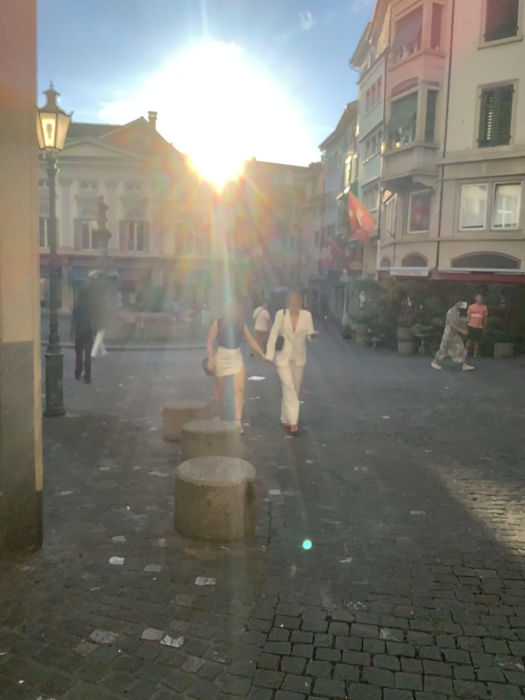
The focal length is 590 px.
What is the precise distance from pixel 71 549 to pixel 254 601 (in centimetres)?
106

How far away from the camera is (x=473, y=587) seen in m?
2.88

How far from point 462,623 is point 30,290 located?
255 centimetres

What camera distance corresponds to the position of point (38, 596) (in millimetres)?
2623

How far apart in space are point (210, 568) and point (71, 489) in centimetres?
151

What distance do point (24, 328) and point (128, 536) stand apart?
4.29 feet

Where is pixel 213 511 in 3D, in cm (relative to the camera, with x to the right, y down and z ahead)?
(-28, 97, 338)

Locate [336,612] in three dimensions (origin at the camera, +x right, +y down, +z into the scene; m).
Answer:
(0.33, 1.21, 2.63)

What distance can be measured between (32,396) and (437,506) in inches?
108

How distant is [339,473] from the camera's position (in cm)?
487

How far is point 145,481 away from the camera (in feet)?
14.4

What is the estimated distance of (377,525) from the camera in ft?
12.1

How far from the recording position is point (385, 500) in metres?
4.18

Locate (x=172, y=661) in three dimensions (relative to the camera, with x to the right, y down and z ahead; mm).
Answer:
(-335, 1200, 2207)

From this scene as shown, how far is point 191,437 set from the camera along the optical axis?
482 cm

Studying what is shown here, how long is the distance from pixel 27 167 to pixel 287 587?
2.42 metres

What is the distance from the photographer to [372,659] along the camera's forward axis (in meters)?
2.29

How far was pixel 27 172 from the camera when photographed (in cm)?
289
